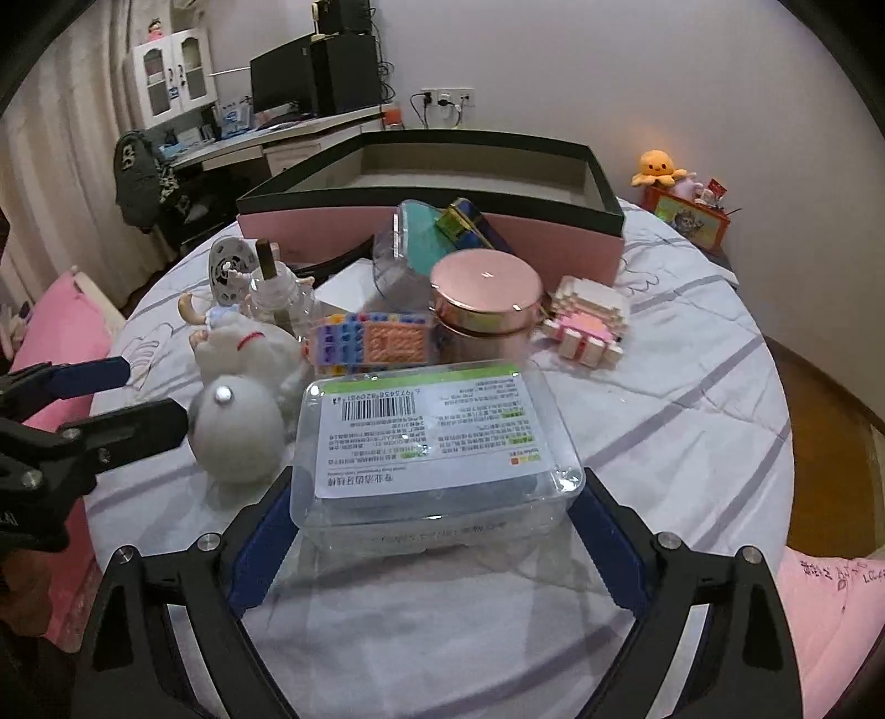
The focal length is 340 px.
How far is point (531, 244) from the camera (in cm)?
18.1
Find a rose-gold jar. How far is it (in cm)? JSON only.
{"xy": [487, 293], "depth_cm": 12.6}
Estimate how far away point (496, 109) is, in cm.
104.4
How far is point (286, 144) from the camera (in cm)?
96.0
